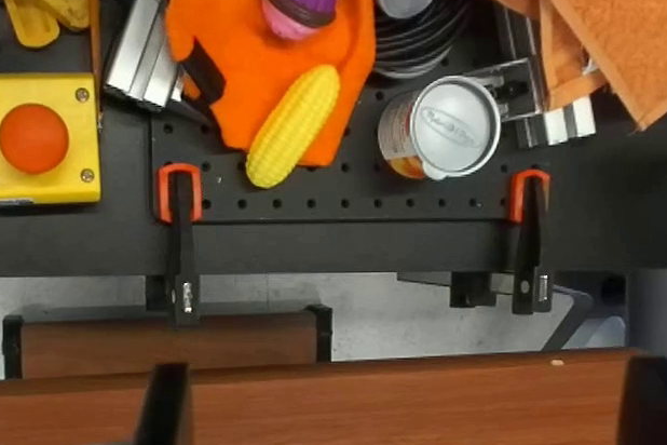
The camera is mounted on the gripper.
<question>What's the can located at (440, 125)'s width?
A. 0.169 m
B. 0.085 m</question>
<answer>B.</answer>
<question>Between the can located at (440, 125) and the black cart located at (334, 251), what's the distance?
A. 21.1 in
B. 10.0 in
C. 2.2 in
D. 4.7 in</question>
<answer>D.</answer>
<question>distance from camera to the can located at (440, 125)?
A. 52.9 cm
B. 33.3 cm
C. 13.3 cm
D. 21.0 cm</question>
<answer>A.</answer>
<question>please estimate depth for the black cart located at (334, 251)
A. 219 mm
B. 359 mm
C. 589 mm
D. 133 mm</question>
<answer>C.</answer>
